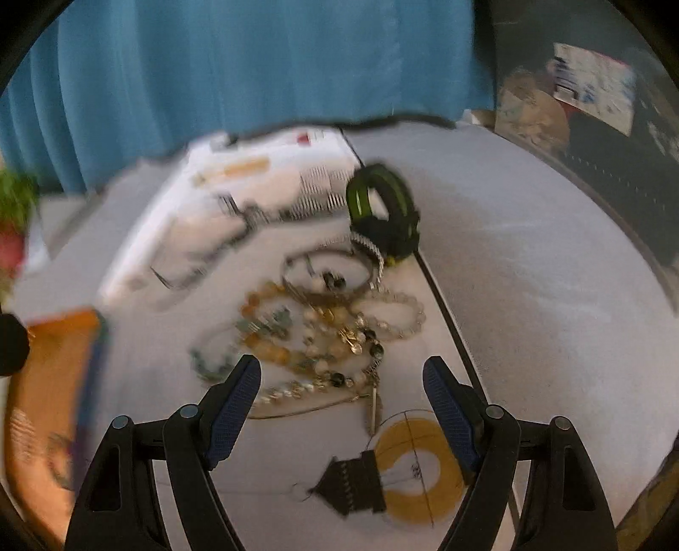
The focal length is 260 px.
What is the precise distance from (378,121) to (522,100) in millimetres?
312

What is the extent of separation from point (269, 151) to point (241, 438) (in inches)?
16.15

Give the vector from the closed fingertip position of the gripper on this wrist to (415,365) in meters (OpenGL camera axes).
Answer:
(0.041, -0.008, -0.009)

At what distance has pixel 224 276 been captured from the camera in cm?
19.4

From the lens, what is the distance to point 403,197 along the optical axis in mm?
156

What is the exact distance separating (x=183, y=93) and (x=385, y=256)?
21.02 inches

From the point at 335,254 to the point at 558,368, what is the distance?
184mm

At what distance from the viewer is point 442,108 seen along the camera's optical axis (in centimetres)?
40.2

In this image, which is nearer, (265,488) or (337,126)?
(265,488)

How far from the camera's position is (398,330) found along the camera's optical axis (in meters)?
0.151

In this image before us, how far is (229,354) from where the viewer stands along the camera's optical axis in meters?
0.149

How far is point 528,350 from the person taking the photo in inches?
5.23

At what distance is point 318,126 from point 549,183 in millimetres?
429

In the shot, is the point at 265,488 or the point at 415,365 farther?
the point at 415,365

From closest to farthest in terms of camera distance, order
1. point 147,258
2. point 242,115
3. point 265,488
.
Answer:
point 265,488 < point 147,258 < point 242,115

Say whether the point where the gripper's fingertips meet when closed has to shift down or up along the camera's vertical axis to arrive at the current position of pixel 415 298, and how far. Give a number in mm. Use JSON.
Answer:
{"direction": "up", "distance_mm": 29}

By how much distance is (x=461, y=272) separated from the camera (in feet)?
0.592

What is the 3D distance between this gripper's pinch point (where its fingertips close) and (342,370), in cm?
1.4

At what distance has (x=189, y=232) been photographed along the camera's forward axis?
244mm

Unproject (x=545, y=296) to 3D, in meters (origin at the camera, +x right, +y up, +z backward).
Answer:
(0.160, -0.007, -0.158)

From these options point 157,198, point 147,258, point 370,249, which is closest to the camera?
point 370,249

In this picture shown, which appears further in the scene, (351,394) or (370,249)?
(370,249)

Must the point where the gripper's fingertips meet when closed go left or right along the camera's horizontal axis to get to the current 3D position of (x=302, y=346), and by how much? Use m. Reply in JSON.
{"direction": "left", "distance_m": 0.023}

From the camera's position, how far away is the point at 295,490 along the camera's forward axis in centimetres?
9.7

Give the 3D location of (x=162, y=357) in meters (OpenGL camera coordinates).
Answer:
(-0.125, -0.050, -0.148)

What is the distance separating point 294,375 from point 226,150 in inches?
18.20

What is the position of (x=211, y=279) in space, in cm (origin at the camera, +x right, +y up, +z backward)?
(-10.5, 0.6, -19.4)
